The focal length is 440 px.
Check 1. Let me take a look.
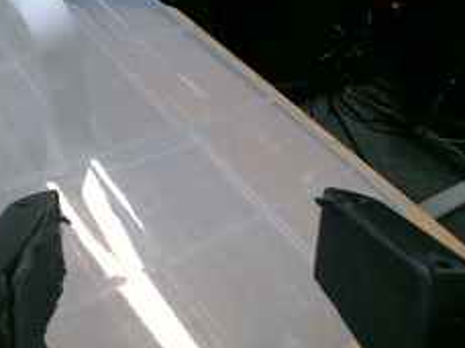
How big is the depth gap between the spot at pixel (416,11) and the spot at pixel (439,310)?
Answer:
By about 1.77 metres.
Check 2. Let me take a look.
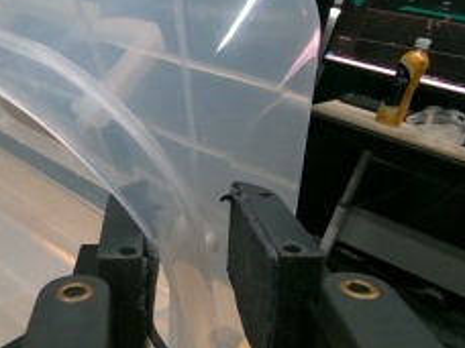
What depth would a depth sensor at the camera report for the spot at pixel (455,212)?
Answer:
Maybe 1.76 metres.
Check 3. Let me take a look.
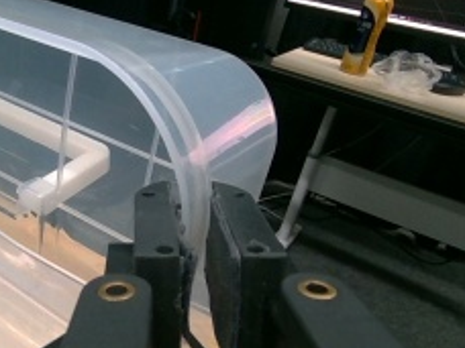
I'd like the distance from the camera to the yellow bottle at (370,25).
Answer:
Its depth is about 1.13 metres.
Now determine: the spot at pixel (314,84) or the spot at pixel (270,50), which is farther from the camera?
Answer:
The farther one is the spot at pixel (270,50).
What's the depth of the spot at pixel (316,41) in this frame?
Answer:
Estimated at 1.38 metres.
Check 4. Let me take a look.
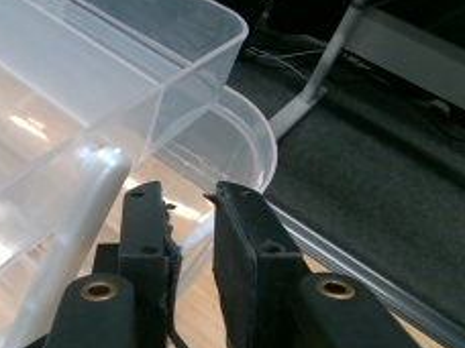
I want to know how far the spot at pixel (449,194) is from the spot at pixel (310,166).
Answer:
Straight line: 0.47 metres.
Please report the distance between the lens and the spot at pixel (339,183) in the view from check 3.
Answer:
Looks like 1.62 metres.
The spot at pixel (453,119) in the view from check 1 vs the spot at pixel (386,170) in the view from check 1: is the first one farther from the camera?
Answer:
yes
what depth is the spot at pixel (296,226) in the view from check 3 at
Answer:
The spot at pixel (296,226) in the view from check 3 sits about 1.81 metres away.
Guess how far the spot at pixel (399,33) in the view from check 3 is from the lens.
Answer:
Estimated at 1.39 metres.
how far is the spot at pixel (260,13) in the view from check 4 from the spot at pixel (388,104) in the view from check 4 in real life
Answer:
roughly 0.61 metres
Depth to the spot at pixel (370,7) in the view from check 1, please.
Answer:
That's 1.79 metres.
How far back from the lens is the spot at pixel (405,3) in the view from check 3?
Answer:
Approximately 1.36 metres.
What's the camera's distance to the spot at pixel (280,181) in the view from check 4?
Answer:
The camera is 1.37 metres from the spot at pixel (280,181) in the view from check 4.
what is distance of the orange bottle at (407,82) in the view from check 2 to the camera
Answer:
Looks like 1.22 metres.
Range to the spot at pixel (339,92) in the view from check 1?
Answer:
Maybe 1.91 metres.
